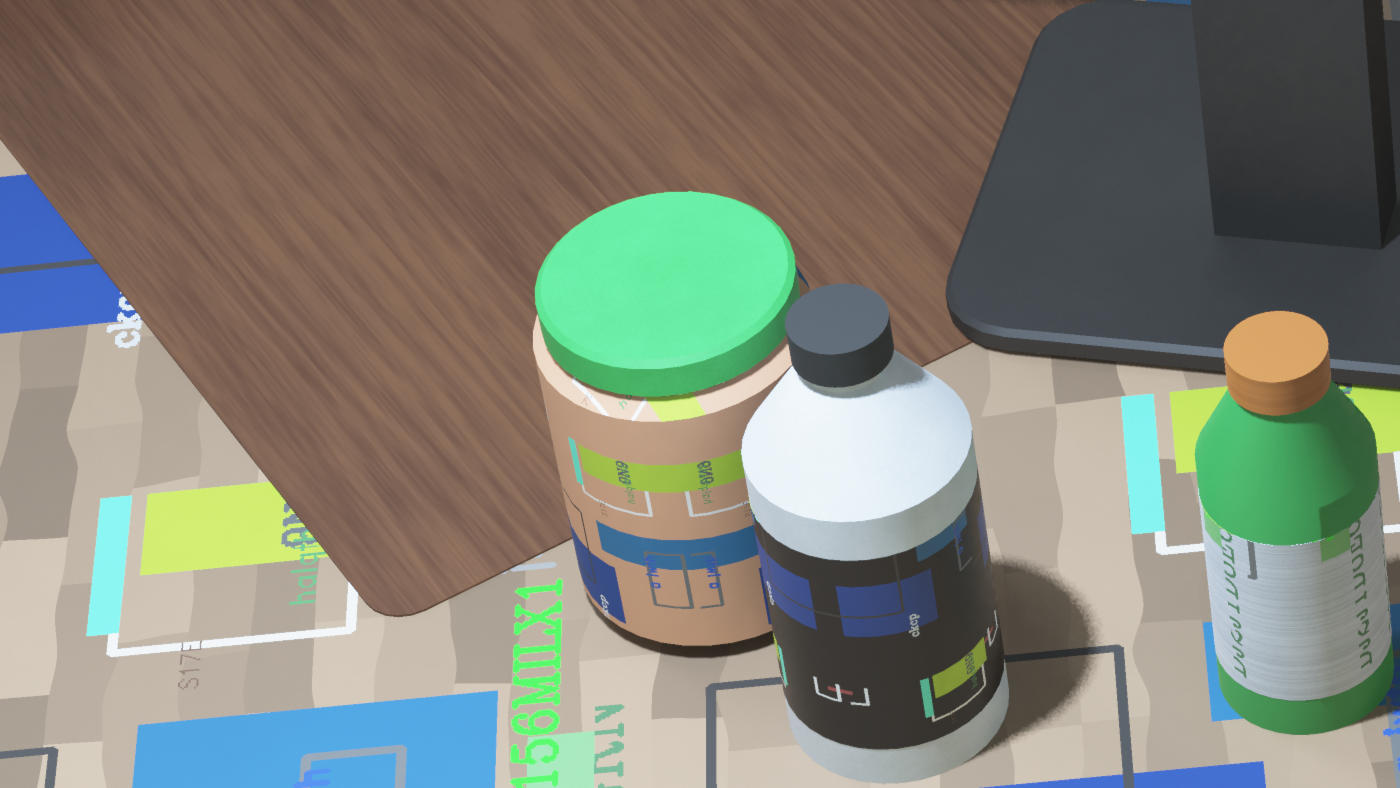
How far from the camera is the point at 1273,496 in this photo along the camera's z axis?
1.708 meters

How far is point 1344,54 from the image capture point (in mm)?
1855

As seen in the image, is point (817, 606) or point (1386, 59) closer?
point (817, 606)

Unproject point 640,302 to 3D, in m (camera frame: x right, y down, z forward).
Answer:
(-0.018, -0.027, 1.769)

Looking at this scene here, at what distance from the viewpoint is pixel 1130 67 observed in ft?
6.530

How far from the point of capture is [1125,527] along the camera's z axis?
1846 millimetres

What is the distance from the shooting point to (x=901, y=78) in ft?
6.620

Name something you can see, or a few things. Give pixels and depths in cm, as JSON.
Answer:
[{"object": "bottle", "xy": [1293, 535], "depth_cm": 171.5}]

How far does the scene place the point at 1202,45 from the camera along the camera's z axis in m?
1.869

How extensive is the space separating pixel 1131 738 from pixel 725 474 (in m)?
0.145

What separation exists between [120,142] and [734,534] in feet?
1.167

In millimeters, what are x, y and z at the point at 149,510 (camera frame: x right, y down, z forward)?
(-177, 38, 1912)

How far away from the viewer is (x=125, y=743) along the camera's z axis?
1836 mm

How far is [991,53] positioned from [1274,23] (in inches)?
7.30

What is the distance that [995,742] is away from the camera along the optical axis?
70.34 inches

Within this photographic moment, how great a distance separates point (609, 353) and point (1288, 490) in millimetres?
206

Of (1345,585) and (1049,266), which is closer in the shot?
(1345,585)

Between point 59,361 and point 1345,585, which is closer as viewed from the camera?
point 1345,585
